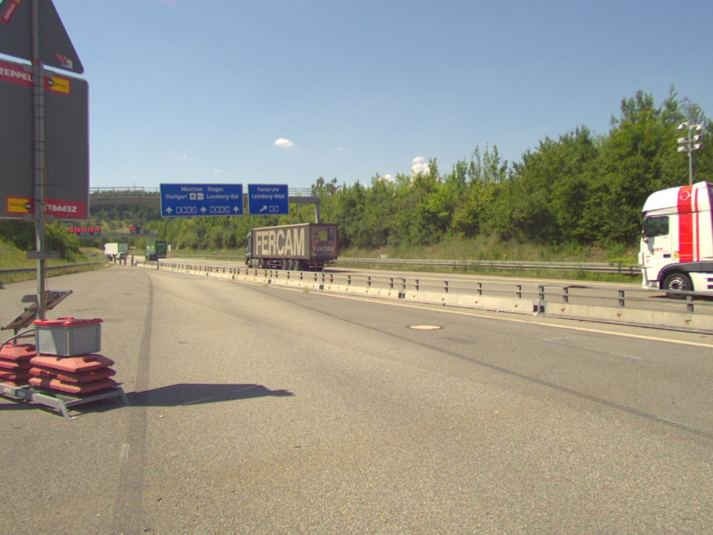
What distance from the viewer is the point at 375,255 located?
61304 millimetres

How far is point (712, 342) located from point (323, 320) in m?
7.32

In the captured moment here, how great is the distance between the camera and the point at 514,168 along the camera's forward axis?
148 ft

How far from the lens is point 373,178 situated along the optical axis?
2710 inches

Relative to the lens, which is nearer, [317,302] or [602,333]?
[602,333]

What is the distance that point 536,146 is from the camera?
42929mm

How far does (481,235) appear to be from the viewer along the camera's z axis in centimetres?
4981

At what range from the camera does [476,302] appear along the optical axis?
1737cm

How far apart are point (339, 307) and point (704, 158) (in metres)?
27.0

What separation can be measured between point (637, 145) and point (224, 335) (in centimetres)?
3527

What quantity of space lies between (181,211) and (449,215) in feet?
93.0

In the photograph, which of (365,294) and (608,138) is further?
(608,138)

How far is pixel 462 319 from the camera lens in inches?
531

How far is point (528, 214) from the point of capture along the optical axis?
42.8 m

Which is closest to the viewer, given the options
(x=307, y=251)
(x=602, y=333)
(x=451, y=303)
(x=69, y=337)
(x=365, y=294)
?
(x=69, y=337)

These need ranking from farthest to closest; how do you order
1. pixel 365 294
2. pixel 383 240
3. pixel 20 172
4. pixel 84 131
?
1. pixel 383 240
2. pixel 365 294
3. pixel 84 131
4. pixel 20 172

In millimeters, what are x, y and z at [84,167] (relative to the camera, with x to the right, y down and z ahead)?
(-3143, -1120, 6290)

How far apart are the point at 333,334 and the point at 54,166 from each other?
19.4 ft

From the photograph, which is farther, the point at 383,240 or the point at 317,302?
the point at 383,240

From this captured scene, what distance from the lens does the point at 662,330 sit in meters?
11.6

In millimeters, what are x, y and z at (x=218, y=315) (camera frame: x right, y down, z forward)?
(-3426, 1160, 13855)

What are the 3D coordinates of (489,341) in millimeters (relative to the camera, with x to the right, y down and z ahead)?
(2197, 1201, 9709)

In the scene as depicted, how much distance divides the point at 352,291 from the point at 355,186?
1838 inches
